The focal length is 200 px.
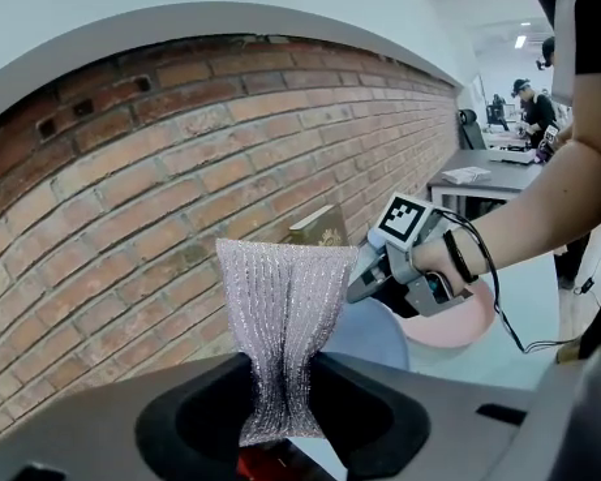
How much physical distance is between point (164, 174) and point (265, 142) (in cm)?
23.3

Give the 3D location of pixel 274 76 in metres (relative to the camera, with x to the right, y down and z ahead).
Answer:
(-0.056, -0.418, 0.423)

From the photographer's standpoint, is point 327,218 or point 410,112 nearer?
point 327,218

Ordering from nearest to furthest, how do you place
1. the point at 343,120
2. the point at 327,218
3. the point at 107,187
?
1. the point at 107,187
2. the point at 327,218
3. the point at 343,120

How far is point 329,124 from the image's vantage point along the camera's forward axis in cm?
55.6

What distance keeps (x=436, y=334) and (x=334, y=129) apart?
60.2 cm

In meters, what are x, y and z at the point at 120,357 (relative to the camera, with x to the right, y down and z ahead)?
(-0.368, 0.239, 0.267)

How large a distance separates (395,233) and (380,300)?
0.352 feet

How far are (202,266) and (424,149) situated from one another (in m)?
1.356

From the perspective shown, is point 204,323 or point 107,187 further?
point 204,323

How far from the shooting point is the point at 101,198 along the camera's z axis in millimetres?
241

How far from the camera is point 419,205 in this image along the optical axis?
232mm

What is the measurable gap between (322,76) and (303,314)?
0.697m

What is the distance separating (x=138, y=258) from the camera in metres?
0.293

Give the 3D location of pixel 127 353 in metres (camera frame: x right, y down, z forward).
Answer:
(-0.355, 0.231, 0.277)

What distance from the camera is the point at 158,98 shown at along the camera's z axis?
0.905ft

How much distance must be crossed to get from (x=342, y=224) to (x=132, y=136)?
51.9 cm

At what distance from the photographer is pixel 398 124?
2.769ft

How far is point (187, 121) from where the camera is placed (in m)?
0.320

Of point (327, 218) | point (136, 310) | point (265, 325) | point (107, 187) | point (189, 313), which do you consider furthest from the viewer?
point (327, 218)

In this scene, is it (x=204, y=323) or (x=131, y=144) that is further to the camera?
(x=204, y=323)

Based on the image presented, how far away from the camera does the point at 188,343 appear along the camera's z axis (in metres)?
0.364

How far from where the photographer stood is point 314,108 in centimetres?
51.6
